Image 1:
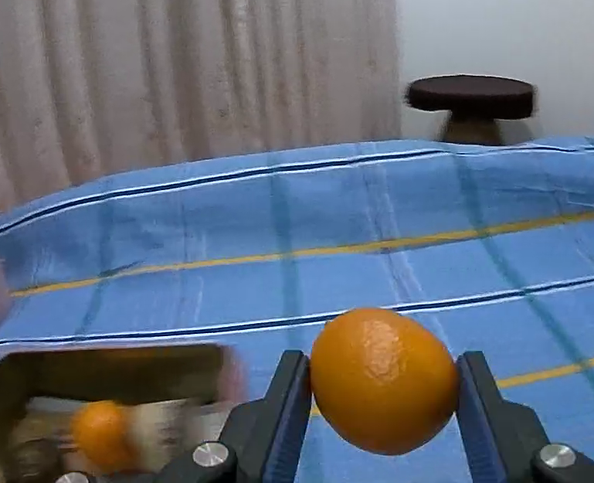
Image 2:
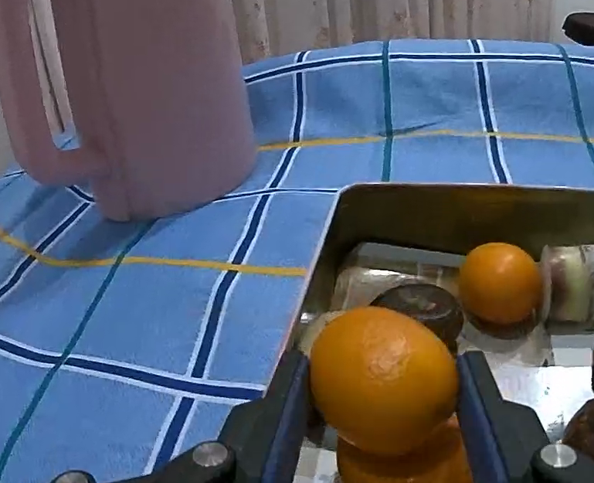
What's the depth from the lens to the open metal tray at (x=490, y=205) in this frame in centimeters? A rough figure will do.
21
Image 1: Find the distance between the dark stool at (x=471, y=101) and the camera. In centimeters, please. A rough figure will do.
188
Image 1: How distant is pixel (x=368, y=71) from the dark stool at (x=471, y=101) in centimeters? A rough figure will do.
59
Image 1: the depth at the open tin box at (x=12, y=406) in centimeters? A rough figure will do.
23
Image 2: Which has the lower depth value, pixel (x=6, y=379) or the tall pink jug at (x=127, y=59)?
pixel (x=6, y=379)
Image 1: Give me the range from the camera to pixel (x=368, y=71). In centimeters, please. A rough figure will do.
224
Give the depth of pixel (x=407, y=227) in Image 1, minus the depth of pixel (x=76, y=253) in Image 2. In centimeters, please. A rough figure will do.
7
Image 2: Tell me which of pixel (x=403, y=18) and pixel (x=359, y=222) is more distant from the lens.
pixel (x=403, y=18)
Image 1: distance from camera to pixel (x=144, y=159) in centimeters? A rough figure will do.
125
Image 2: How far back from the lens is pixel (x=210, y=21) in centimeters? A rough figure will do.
28
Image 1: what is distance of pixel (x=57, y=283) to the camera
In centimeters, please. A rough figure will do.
38
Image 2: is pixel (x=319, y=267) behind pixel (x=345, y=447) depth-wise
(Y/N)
Y
